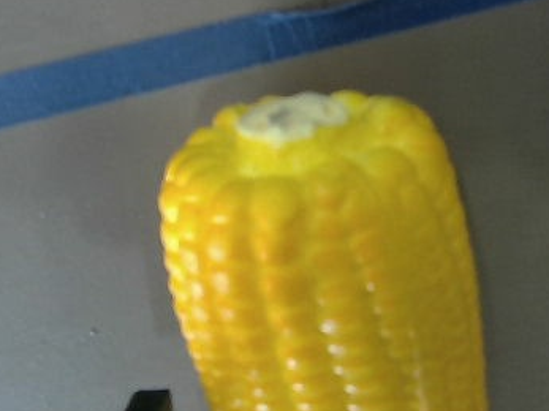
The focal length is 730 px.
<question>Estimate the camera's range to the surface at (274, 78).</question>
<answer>13.7 cm.</answer>
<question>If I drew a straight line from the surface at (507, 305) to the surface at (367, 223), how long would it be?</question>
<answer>7.5 cm.</answer>
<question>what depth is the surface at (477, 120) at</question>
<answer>14.3 cm.</answer>
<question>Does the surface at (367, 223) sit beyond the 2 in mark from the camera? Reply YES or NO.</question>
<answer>YES.</answer>
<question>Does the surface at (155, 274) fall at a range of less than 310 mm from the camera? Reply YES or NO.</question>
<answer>YES.</answer>
